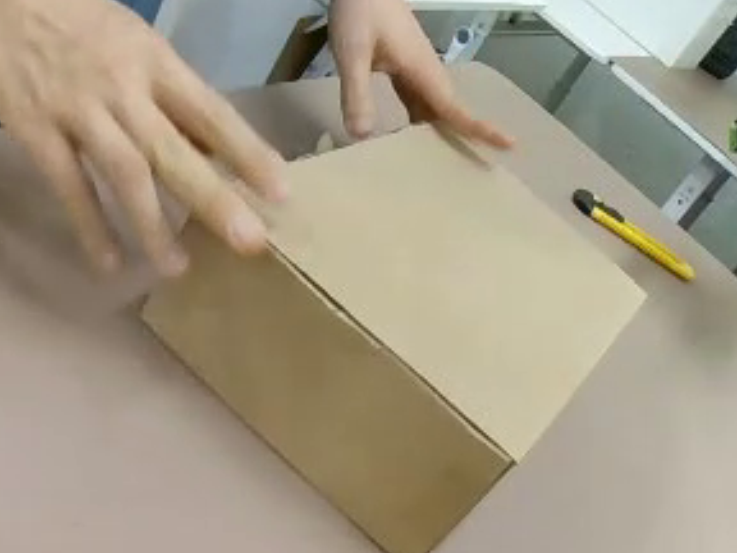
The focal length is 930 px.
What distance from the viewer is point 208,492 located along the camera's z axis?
0.390m

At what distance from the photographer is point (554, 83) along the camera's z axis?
3002 mm

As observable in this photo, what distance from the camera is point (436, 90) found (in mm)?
588

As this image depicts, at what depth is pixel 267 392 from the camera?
41.9 centimetres

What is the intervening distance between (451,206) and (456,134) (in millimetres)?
99

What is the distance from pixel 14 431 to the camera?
14.16 inches

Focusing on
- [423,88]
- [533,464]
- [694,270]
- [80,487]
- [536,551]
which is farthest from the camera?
[694,270]

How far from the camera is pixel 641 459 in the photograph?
583mm

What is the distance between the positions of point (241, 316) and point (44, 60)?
142 mm

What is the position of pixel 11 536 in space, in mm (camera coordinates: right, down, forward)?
(-136, 96, 324)

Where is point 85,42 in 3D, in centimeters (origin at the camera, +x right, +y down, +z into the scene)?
(-12.3, -10.0, 37.9)

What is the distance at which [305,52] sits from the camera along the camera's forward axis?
7.864 feet

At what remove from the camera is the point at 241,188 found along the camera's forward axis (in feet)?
1.342

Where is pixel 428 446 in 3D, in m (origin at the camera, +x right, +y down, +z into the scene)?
(0.024, 0.070, 0.375)

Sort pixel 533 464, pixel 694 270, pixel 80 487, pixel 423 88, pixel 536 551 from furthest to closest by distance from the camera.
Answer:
pixel 694 270 → pixel 423 88 → pixel 533 464 → pixel 536 551 → pixel 80 487

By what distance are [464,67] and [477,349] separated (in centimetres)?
61.2

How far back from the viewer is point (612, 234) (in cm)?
84.7

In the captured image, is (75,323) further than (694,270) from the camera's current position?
No

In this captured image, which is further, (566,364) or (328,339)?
(566,364)

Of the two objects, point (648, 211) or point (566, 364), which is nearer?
point (566, 364)

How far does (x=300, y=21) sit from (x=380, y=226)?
201.7 centimetres

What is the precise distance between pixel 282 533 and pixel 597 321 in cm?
21.4

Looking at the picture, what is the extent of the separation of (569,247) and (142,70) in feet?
0.939
